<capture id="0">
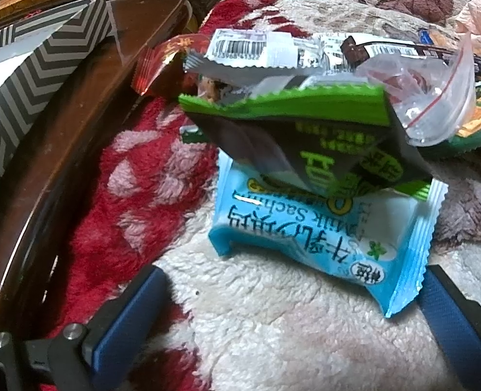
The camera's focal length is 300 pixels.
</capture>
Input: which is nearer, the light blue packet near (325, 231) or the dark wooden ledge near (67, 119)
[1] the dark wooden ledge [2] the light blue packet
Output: [2] the light blue packet
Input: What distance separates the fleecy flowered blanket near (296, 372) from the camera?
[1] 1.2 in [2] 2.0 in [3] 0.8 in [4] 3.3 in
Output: [4] 3.3 in
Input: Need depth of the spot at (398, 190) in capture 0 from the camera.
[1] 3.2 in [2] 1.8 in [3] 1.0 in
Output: [1] 3.2 in
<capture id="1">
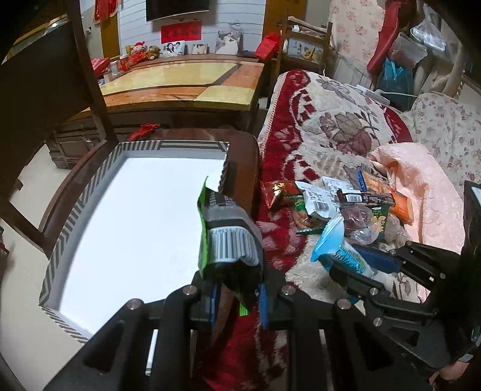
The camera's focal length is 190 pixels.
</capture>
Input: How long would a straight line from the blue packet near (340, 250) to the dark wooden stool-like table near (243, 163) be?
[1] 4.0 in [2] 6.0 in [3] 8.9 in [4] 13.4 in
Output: [3] 8.9 in
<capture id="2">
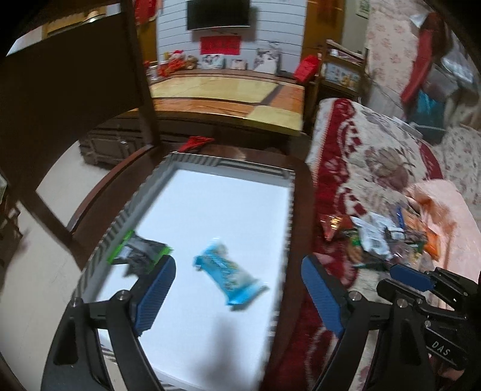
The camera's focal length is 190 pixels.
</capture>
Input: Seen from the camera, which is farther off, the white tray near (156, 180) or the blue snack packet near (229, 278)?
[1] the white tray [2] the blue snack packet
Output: [1] the white tray
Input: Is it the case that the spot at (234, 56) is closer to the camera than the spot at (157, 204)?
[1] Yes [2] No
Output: [2] No
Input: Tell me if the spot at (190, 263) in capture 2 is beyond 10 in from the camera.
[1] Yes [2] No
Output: [2] No
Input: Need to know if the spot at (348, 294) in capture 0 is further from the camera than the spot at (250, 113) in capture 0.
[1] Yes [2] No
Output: [1] Yes
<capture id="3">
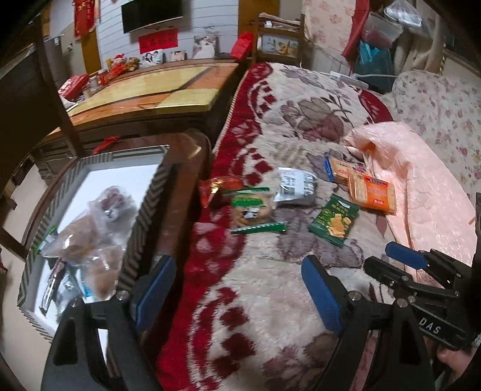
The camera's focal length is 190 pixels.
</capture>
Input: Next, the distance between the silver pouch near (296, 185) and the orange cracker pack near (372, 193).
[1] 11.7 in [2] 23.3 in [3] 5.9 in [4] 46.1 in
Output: [3] 5.9 in
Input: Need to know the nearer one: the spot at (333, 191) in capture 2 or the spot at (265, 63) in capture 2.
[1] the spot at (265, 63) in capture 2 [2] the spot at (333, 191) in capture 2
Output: [2] the spot at (333, 191) in capture 2
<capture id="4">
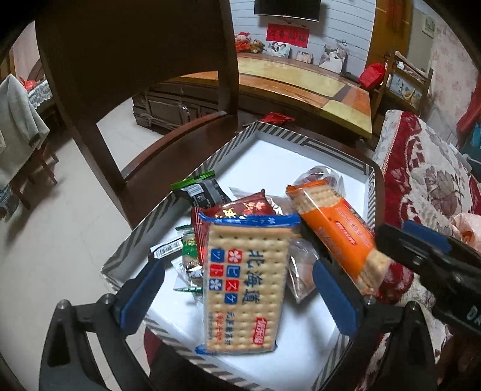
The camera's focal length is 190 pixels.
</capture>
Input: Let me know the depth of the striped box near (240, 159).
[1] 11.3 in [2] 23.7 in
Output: [1] 11.3 in
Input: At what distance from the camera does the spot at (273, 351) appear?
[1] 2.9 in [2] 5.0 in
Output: [2] 5.0 in
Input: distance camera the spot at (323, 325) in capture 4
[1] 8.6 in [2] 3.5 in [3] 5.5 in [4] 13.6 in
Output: [3] 5.5 in
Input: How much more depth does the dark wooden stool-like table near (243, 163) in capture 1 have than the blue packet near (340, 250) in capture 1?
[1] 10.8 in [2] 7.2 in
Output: [2] 7.2 in
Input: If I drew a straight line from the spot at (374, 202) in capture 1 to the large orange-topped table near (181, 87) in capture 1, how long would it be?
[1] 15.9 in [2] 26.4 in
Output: [2] 26.4 in
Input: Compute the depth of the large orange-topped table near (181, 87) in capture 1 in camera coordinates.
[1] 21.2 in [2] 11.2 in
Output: [1] 21.2 in
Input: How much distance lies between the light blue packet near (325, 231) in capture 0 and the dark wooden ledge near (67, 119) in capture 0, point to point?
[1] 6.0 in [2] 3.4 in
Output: [1] 6.0 in
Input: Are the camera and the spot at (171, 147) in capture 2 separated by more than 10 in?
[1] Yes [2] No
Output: [1] Yes
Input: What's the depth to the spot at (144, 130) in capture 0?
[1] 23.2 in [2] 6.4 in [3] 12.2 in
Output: [2] 6.4 in
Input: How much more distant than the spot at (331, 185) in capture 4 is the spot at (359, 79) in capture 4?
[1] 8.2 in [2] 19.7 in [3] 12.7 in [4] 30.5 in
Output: [4] 30.5 in
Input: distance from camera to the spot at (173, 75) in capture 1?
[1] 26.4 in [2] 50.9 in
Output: [1] 26.4 in
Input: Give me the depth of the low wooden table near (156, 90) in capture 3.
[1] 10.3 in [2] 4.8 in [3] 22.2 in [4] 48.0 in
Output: [3] 22.2 in
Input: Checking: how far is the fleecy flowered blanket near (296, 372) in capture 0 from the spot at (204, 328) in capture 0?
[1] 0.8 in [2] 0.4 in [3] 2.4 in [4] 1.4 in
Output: [4] 1.4 in
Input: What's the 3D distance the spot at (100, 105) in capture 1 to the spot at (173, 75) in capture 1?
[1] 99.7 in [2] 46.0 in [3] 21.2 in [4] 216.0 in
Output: [3] 21.2 in
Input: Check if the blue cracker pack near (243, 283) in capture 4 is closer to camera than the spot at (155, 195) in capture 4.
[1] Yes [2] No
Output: [1] Yes
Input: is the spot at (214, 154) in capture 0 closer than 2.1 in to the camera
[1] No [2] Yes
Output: [1] No
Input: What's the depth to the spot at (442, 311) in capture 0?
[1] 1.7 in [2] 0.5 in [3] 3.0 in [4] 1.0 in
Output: [3] 3.0 in
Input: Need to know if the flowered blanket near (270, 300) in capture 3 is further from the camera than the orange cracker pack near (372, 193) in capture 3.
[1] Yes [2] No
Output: [2] No
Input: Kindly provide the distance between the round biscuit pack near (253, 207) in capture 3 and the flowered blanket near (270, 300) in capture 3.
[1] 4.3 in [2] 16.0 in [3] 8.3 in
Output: [1] 4.3 in
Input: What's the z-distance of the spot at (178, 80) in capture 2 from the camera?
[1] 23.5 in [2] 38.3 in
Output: [2] 38.3 in
